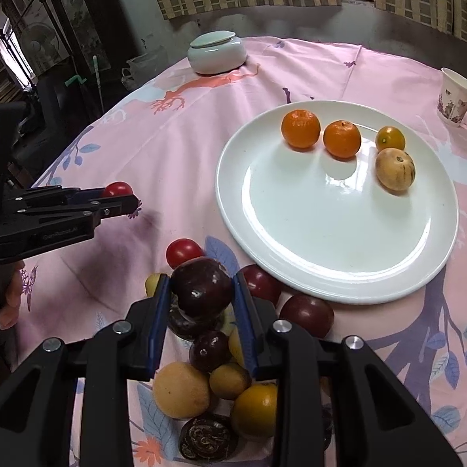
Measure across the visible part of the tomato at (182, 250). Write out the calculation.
Actual span ≈ 3.0 cm
Endpoints: (166, 258), (197, 244)
Span in pixels = √((197 − 166)² + (258 − 244)²) = 34 px
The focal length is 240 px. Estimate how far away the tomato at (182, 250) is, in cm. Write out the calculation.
Depth = focal length × actual span / span in pixels = 240 × 3.0 / 34 = 21.2 cm
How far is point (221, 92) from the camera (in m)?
0.405
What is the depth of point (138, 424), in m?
0.142
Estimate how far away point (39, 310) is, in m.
0.237
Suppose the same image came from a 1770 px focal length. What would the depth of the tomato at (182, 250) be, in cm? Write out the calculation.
Depth = focal length × actual span / span in pixels = 1770 × 3.0 / 34 = 156.2 cm
